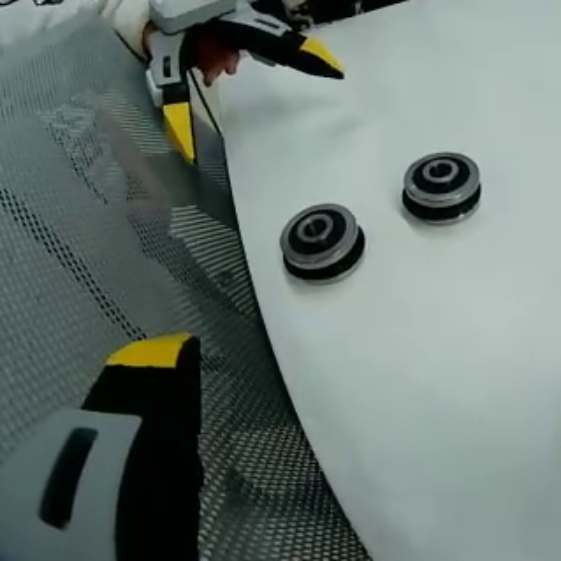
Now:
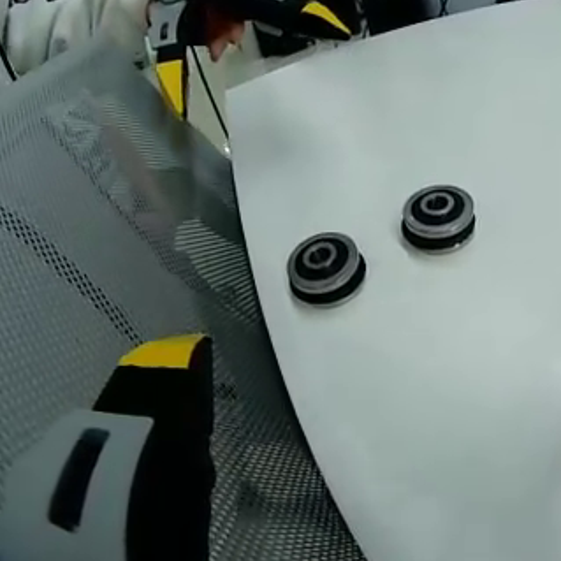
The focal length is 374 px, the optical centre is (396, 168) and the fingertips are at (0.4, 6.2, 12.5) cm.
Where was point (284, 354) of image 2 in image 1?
[277, 336]
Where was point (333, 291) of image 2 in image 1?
[329, 266]
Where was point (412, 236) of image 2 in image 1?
[414, 205]
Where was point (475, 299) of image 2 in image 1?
[482, 273]
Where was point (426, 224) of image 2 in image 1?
[429, 192]
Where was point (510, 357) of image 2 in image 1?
[520, 336]
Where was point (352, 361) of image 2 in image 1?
[351, 342]
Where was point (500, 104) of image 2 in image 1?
[502, 74]
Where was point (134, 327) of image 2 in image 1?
[125, 315]
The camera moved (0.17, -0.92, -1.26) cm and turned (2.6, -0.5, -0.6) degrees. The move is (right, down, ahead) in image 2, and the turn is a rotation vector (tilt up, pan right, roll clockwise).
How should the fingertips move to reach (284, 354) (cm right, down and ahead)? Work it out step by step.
Same point in image 1: (277, 336)
Lens distortion: too large to triangulate
Estimated depth ≈ 16.9 cm
Right of the camera ≈ -5.8 cm
Down from the camera ≈ 9.5 cm
Offset = (right, down, depth) - fingertips = (-5.8, 9.5, 16.9) - (0.4, 6.2, 12.5) = (-6.2, 3.3, 4.4) cm
If I closed now, would that point be between the fingertips? no
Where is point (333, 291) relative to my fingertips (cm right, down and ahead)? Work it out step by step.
Same point in image 1: (329, 266)
Lens distortion: small
Without the rotation = (329, 266) rotated by (-2.6, 0.5, 0.6) degrees = (330, 283)
Disparity in y = 283 - 291 = -8 px, too small to triangulate
Estimated depth ≈ 18.6 cm
Right of the camera ≈ -3.3 cm
Down from the camera ≈ 6.4 cm
Offset = (right, down, depth) - fingertips = (-3.3, 6.4, 18.6) - (0.4, 6.2, 12.5) = (-3.7, 0.2, 6.1) cm
If I closed now, would that point be between the fingertips? no
